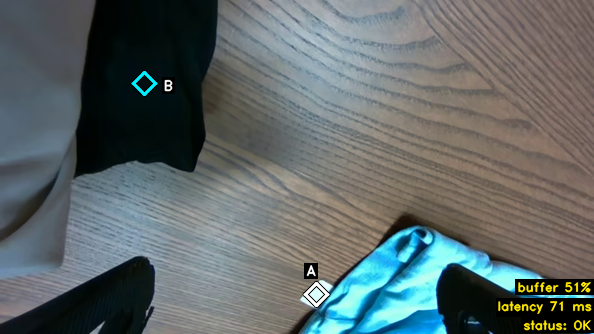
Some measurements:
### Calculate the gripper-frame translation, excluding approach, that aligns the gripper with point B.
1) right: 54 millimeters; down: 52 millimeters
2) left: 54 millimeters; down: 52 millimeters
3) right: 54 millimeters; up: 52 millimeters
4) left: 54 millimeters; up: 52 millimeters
4) left: 54 millimeters; up: 52 millimeters

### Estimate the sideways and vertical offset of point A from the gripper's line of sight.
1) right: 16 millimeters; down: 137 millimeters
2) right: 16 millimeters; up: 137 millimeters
1) right: 16 millimeters; down: 137 millimeters

